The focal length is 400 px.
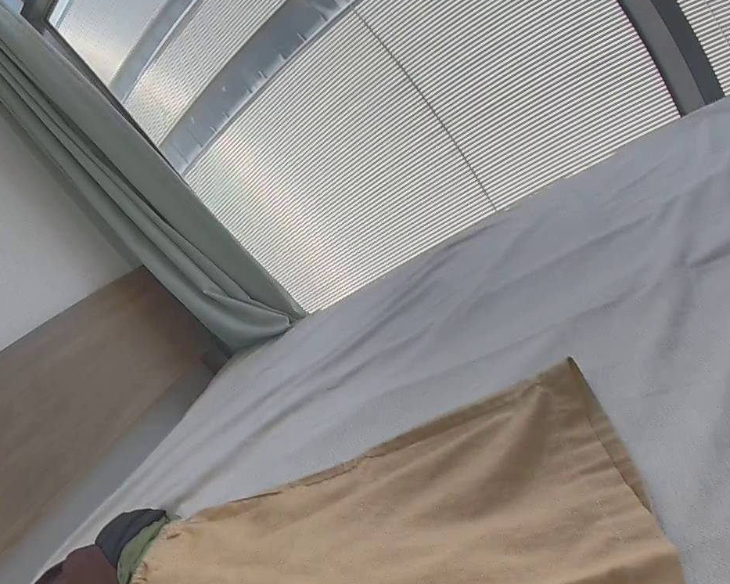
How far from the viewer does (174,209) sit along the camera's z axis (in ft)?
3.924

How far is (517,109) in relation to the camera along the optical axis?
1065mm

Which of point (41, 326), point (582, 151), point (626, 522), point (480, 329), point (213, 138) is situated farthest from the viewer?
point (213, 138)

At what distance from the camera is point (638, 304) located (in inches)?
14.14

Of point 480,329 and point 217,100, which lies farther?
point 217,100

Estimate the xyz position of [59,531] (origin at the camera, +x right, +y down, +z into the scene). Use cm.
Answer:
(-70.3, 52.6, 65.0)

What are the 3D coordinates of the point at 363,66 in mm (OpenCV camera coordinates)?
(16, -616, 1104)

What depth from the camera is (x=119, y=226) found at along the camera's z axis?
1.173 meters

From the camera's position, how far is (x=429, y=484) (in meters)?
0.276

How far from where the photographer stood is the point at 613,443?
23.6cm

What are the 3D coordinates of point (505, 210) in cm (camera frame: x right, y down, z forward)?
(33.8, -20.3, 100.9)

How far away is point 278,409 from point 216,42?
1144 mm

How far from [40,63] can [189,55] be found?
506 millimetres

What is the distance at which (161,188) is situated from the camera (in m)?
1.174

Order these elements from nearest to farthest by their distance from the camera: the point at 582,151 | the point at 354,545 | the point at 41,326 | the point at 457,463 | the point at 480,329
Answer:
the point at 354,545 < the point at 457,463 < the point at 480,329 < the point at 41,326 < the point at 582,151

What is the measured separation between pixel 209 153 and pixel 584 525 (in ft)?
4.464

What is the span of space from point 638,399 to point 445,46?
3.461 feet

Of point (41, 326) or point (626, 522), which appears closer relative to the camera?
point (626, 522)

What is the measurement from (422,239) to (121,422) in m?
1.007

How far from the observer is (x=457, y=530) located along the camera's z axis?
0.218m

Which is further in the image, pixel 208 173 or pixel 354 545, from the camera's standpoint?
pixel 208 173

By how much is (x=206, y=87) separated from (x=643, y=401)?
136.8 cm

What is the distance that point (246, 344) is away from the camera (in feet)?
4.265
